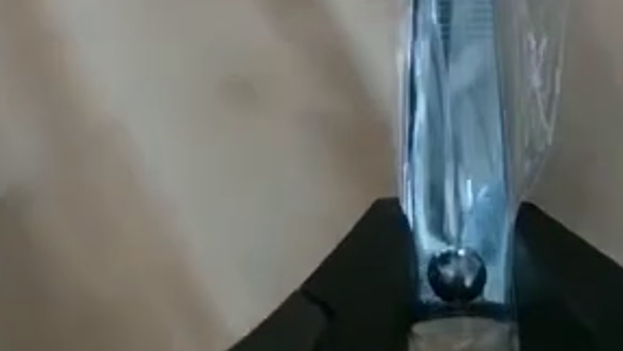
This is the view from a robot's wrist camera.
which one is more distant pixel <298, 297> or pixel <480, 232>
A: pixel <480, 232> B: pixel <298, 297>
A
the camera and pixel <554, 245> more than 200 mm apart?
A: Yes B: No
B
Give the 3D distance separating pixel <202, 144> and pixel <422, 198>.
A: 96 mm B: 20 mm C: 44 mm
C
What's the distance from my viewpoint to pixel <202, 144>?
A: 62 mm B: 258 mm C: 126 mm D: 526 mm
C
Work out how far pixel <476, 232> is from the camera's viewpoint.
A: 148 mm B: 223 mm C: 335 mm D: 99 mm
D
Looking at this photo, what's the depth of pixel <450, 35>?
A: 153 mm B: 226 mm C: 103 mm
C
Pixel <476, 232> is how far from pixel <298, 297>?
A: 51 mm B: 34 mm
B
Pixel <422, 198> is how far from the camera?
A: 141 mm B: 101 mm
B
